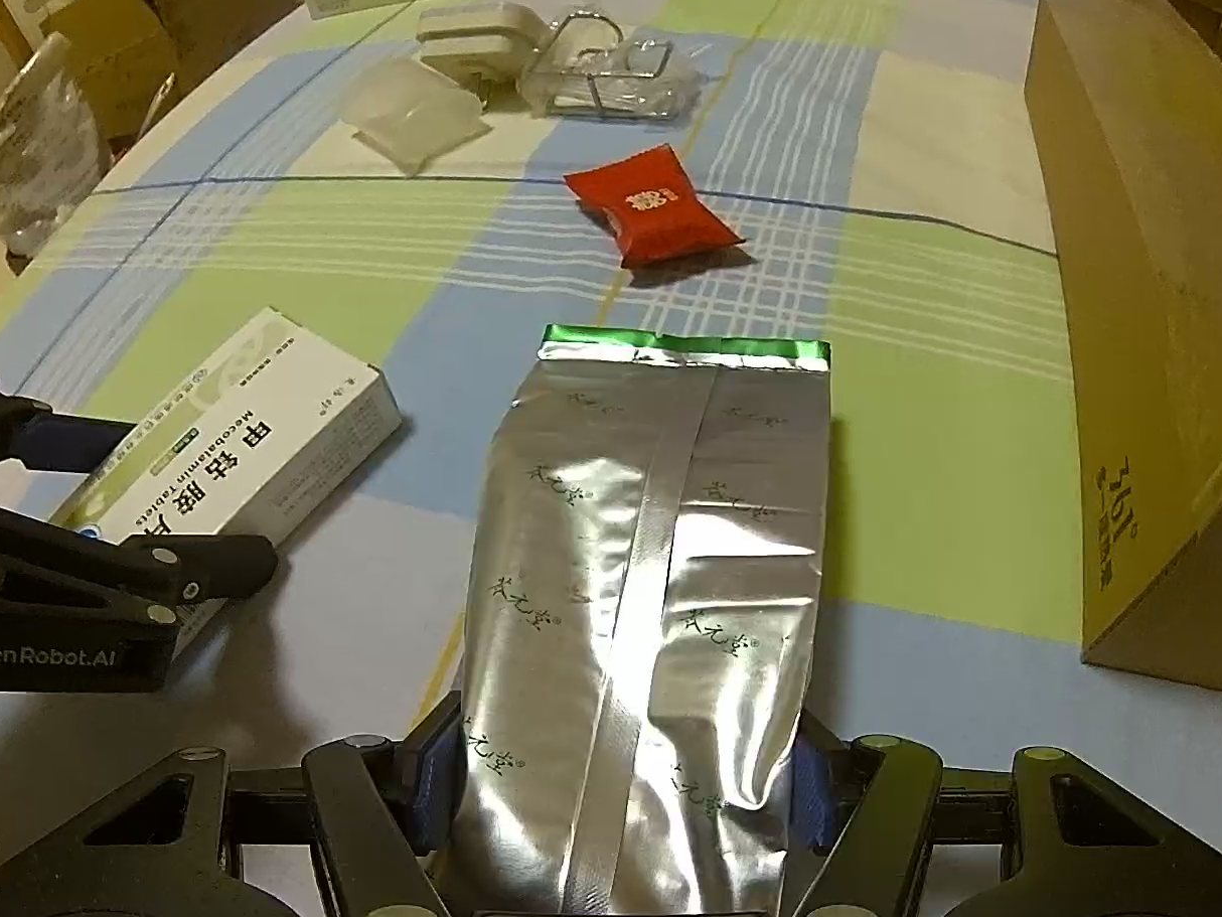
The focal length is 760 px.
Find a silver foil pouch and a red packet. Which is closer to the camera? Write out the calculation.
Silver foil pouch: at (647, 563), depth: about 13.4 cm
Red packet: at (652, 208), depth: about 25.7 cm
Depths: 13.4 < 25.7
Answer: silver foil pouch
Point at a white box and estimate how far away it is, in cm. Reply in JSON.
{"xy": [278, 418], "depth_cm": 20.8}
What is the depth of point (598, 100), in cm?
31.6
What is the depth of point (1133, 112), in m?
0.15
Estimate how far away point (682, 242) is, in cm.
25.3
